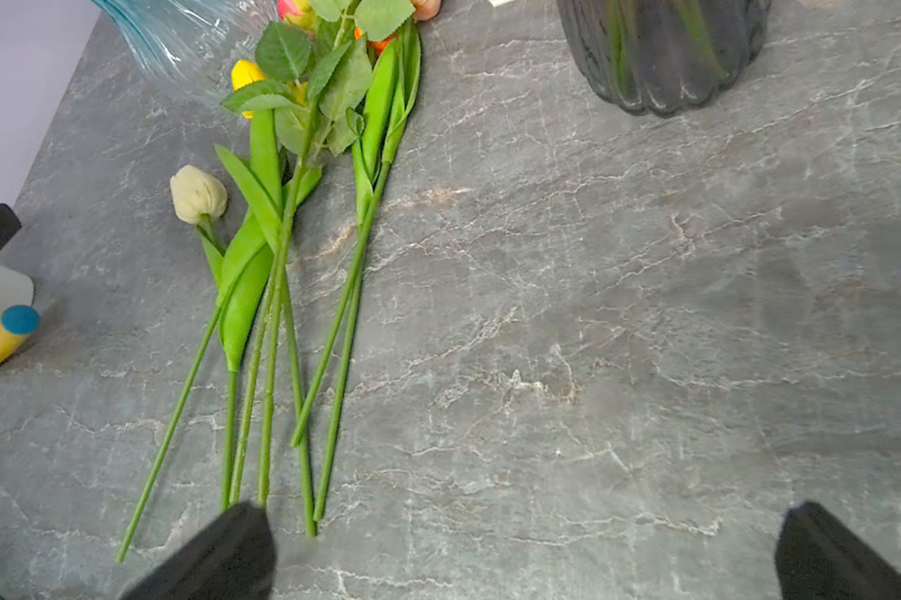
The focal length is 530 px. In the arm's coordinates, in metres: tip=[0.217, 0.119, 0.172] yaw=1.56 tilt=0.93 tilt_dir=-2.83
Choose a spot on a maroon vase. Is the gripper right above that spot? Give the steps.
Maroon vase: pixel (666, 10)
Where the gripper would land: (671, 504)
Gap right in the image ≈ 0.029 m
Gap up in the image ≈ 0.179 m
Image right, in the arm's axes = (cos(yaw), sin(yaw)) = (cos(1.56), sin(1.56)) = (0.011, 1.000)
Image up, in the arm's axes = (-sin(yaw), cos(yaw)) = (-1.000, 0.011)
Move = gap right * image right + gap up * image up = 0.029 * (0.011, 1.000) + 0.179 * (-1.000, 0.011) = (-0.179, 0.031) m
Goal = tip + move = (0.217, 0.119) + (-0.179, 0.031) = (0.038, 0.150) m
Length of the move = sqrt((-0.179)^2 + 0.031^2) = 0.182 m
Lined up (within 0.02 m)? 0.182 >= 0.02, so no
